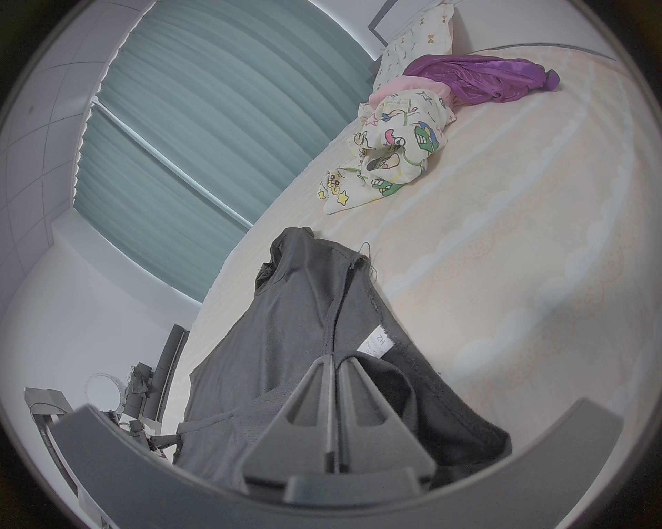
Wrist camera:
Operator: How far is it from the surface at (254,344) over to the surface at (352,336)? Answer in cm.
Robot: around 17 cm
Operator: distance camera the surface at (195,301)
Answer in cm.
Robot: around 214 cm
Operator: Depth estimate for the surface at (352,336), please. Answer in cm.
Robot: around 14 cm
Operator: the surface at (254,344) or the surface at (188,327) nearer to camera
Robot: the surface at (254,344)
Operator: Depth estimate for the surface at (379,213), please. Answer in cm.
Robot: around 21 cm
Operator: Compute the depth of the surface at (246,214) in camera coordinates. Answer in cm.
Robot: around 157 cm
Operator: Report the depth value at the surface at (190,318). Answer in cm.
Robot: around 198 cm
